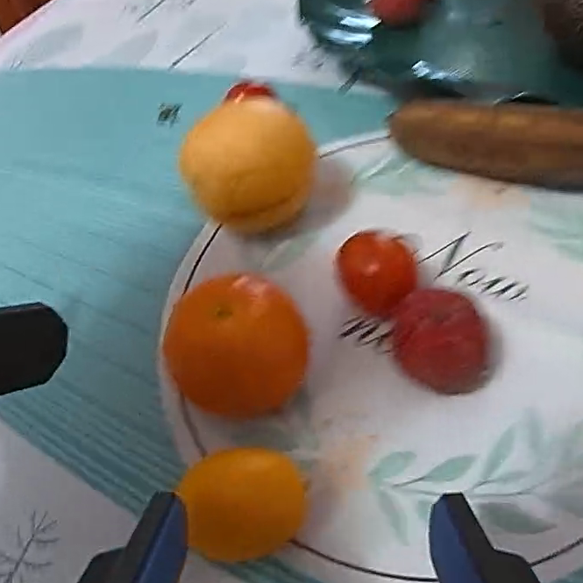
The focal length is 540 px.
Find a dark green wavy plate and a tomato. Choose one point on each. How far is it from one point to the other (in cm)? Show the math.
Dark green wavy plate: pixel (483, 43), depth ~ 26.4 cm
Tomato: pixel (376, 269), depth ~ 17.2 cm
Difference across the image ~ 17.9 cm
Depth difference = 26.4 - 17.2 = 9.2 cm
Total distance = sqrt(difference across the image**2 + depth difference**2) = sqrt(17.9**2 + 9.2**2) = 20.1 cm
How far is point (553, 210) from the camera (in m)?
0.201
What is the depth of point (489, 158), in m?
0.199
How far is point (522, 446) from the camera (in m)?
0.157
